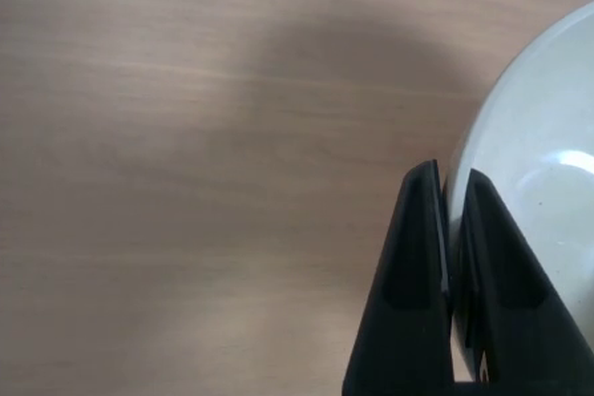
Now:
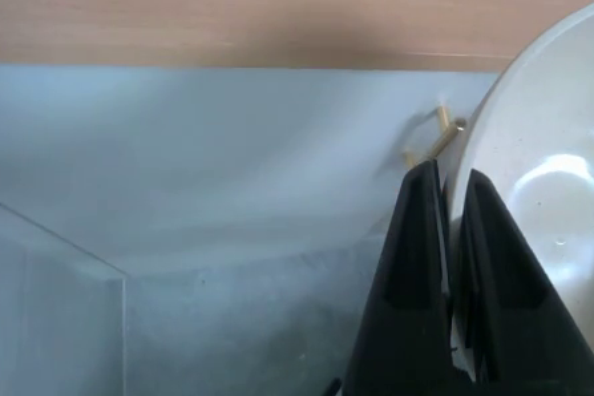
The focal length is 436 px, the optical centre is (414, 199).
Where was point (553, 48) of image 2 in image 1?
moved
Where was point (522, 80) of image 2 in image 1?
moved
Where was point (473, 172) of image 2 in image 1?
on the gripper
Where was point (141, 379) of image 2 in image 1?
out of view
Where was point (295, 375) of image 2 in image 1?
out of view
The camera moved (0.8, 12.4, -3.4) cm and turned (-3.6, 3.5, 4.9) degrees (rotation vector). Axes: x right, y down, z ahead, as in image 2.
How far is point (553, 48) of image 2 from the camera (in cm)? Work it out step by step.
Match in image 1: it moved, so can't triangulate
Estimated depth: about 12.5 cm
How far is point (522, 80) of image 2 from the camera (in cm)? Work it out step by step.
Match in image 1: it moved, so can't triangulate
Estimated depth: about 13.3 cm
